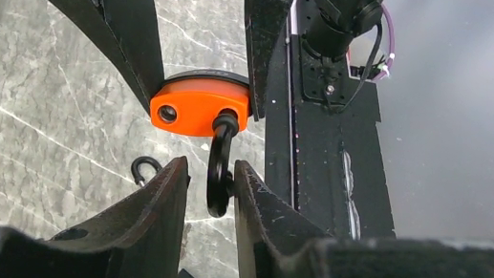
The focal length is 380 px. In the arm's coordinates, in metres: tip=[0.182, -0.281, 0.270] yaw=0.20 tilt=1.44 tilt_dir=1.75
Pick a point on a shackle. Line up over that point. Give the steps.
Shackle: pixel (220, 169)
Spot straight below the gripper: (210, 168)
Error right in the picture ≈ 0.001 m
Error up in the picture ≈ -0.011 m
Picture right, in the arm's axes = (cos(yaw), sin(yaw)) = (cos(0.20), sin(0.20)) = (0.980, 0.199)
Picture up, in the arm's axes = (-sin(yaw), cos(yaw)) = (-0.199, 0.980)
Move = error right * picture right + error up * picture up = 0.001 * (0.980, 0.199) + (-0.011) * (-0.199, 0.980) = (0.003, -0.011) m
New position = tip + move = (0.182, -0.281) + (0.003, -0.011) = (0.185, -0.292) m
Length of the move = sqrt(0.003^2 + (-0.011)^2) = 0.011 m
Lined up to begin with (within 0.02 m)? 0.011 < 0.02, so yes
